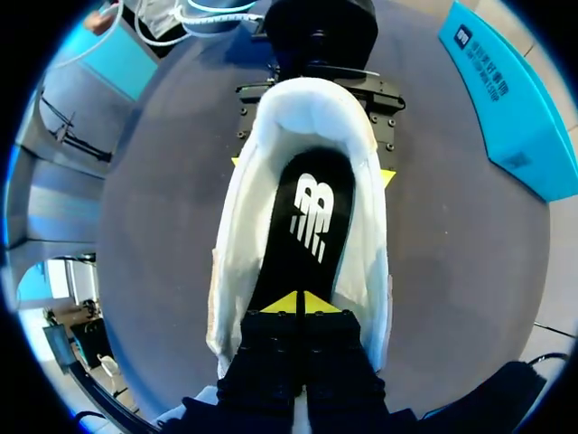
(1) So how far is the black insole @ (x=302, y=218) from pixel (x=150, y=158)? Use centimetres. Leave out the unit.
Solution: 24.5
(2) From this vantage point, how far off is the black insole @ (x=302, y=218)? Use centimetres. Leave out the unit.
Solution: 13.2
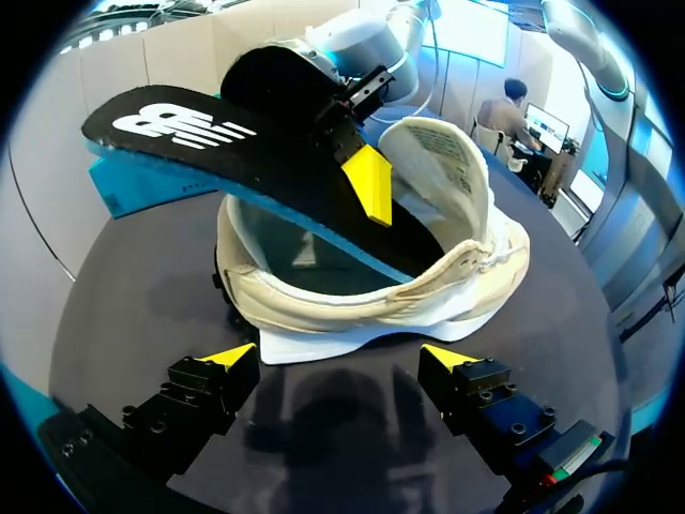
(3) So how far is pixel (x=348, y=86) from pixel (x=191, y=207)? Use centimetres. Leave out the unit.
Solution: 29.8
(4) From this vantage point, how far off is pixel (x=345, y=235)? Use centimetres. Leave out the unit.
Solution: 8.9
